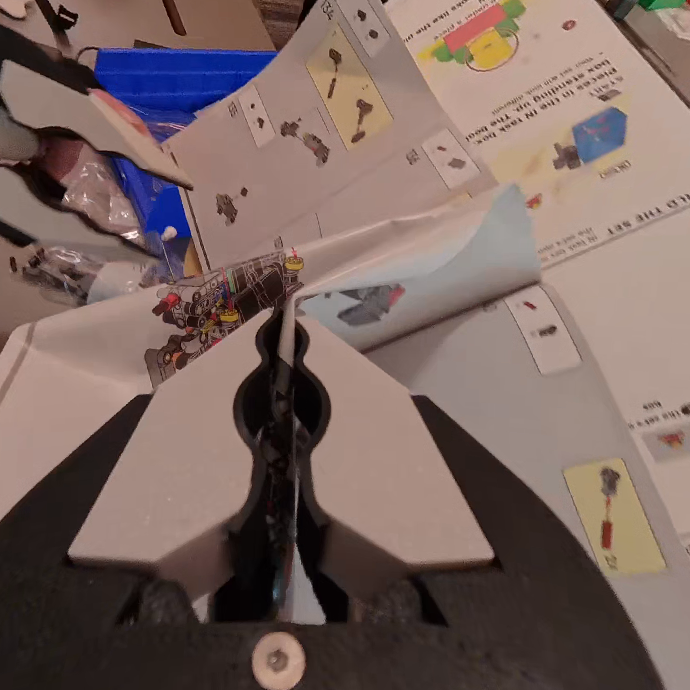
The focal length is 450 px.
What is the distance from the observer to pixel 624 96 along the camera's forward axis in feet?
0.845

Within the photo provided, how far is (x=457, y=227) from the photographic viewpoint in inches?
7.95

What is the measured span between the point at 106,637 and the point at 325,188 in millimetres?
281

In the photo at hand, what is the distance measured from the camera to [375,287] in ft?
0.669

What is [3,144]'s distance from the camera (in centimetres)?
21.7

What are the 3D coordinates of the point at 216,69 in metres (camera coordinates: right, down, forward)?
(-0.177, -0.365, 0.576)

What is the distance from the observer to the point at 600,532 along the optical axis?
0.703 feet

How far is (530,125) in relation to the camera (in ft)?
0.883

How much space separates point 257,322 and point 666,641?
8.56 inches

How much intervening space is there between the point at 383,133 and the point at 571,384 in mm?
183

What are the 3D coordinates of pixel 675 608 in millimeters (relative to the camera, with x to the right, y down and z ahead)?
(133, 109, 205)

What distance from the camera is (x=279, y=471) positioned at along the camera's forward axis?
0.122 metres

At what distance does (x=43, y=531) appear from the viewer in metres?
0.060

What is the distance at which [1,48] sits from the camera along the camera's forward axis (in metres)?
0.196

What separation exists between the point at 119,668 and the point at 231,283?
0.140 m

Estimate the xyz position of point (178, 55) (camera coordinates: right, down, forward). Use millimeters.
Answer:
(-213, -360, 534)
